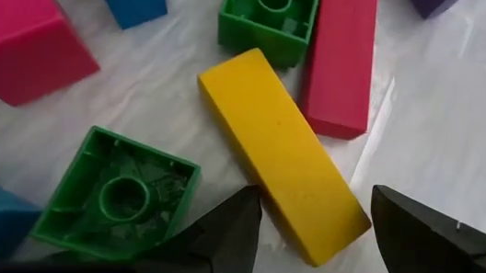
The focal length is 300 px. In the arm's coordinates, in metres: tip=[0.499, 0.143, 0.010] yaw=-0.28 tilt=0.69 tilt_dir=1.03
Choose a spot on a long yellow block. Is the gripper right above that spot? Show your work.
Long yellow block: pixel (278, 155)
Where the gripper would land: (310, 202)
Offset right in the picture ≈ -0.014 m
Offset up in the picture ≈ 0.015 m
Picture right, in the arm's axes = (cos(yaw), sin(yaw)) = (cos(-0.28), sin(-0.28)) = (0.961, -0.276)
Picture up, in the arm's axes = (-sin(yaw), cos(yaw)) = (0.276, 0.961)
Move = offset right * picture right + offset up * picture up = -0.014 * (0.961, -0.276) + 0.015 * (0.276, 0.961) = (-0.009, 0.018) m
New position = tip + move = (0.499, 0.143) + (-0.009, 0.018) = (0.490, 0.161) m
Length of the move = sqrt((-0.009)^2 + 0.018^2) = 0.02012 m
Lined up (within 0.02 m)? 0.02012 >= 0.02, so no
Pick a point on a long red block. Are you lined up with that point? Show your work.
Long red block: pixel (342, 60)
Where the gripper would land: (310, 202)
Offset right in the picture ≈ 0.011 m
Offset up in the picture ≈ 0.054 m
Picture right, in the arm's axes = (cos(yaw), sin(yaw)) = (cos(-0.28), sin(-0.28)) = (0.961, -0.276)
Picture up, in the arm's axes = (-sin(yaw), cos(yaw)) = (0.276, 0.961)
Move = offset right * picture right + offset up * picture up = 0.011 * (0.961, -0.276) + 0.054 * (0.276, 0.961) = (0.025, 0.049) m
New position = tip + move = (0.499, 0.143) + (0.025, 0.049) = (0.524, 0.192) m
Length of the move = sqrt(0.025^2 + 0.049^2) = 0.055 m
Lined up (within 0.02 m)? 0.055 >= 0.02, so no
